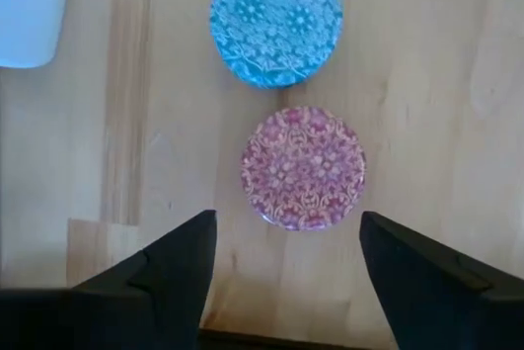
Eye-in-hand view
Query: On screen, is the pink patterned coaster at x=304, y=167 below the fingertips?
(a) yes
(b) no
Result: b
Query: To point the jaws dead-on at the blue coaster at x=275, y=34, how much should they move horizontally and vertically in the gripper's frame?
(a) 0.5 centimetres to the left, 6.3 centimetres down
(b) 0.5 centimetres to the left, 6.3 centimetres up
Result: b
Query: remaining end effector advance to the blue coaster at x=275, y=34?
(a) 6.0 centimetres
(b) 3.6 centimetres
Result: a
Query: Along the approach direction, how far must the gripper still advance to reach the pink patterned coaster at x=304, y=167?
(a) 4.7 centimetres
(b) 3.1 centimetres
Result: a
